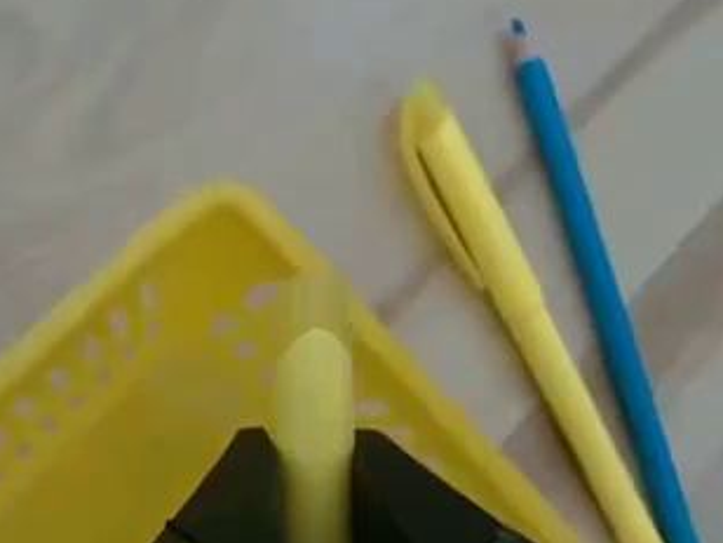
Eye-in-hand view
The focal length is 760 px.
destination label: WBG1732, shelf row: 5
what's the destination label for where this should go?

WBG1732

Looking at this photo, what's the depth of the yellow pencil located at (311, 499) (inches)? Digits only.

3.7

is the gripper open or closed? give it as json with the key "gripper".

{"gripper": "closed"}

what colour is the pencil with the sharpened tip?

blue

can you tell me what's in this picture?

a gripper is holding a pale yellow stick-like object over a yellow plastic basket, with a yellow pen and a blue pencil lying on the surface next to it.

